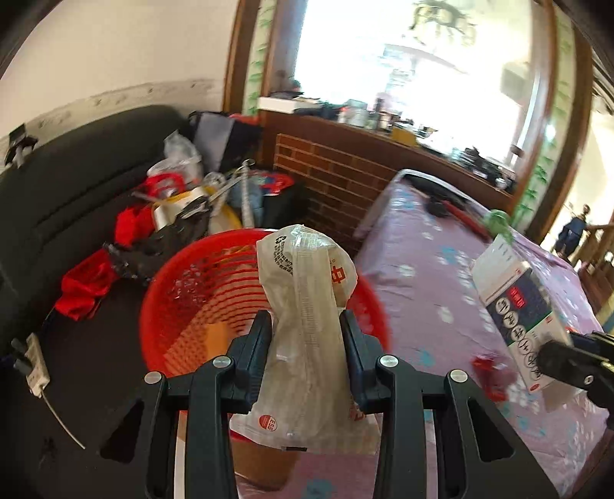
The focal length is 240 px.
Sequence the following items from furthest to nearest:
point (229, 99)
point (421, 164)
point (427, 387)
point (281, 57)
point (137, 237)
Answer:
point (229, 99) → point (281, 57) → point (421, 164) → point (137, 237) → point (427, 387)

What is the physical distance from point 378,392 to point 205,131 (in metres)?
1.044

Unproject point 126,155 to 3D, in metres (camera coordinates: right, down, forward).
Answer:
(-0.695, -0.387, 0.657)

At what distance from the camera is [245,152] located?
3.331 ft

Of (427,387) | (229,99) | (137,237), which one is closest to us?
(427,387)

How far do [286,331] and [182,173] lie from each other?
85.5 cm

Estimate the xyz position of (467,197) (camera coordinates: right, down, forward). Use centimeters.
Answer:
(49.3, -17.7, 58.2)

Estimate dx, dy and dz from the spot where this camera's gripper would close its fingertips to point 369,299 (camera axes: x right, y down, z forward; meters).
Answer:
(0.060, 0.007, 0.085)

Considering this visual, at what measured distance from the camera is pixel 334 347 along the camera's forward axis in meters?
0.090

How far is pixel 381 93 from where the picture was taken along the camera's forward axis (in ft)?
2.758

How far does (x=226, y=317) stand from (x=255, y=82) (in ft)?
4.157

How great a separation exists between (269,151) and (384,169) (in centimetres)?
56.8

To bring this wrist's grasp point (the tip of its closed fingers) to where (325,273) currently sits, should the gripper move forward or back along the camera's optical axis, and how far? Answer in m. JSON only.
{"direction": "back", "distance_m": 0.028}

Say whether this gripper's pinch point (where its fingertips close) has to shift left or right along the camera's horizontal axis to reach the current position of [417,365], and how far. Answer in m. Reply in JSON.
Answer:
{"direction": "right", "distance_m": 0.108}

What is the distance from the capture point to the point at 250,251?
25.4cm

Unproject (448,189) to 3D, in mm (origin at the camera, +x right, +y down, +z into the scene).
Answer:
(408, -189, 567)

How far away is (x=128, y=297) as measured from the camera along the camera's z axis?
21.27 inches

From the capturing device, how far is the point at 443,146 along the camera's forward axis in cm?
74.6

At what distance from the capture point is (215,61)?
96.8 cm

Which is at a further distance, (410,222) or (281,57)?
(281,57)

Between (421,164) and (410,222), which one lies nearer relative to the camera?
(410,222)

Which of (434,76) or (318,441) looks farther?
(434,76)

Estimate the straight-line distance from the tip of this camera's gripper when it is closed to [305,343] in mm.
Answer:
38

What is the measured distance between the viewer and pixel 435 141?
0.753 metres

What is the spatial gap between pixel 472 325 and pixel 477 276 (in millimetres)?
115

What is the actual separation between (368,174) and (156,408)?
959mm

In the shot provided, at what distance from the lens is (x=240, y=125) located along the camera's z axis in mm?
857
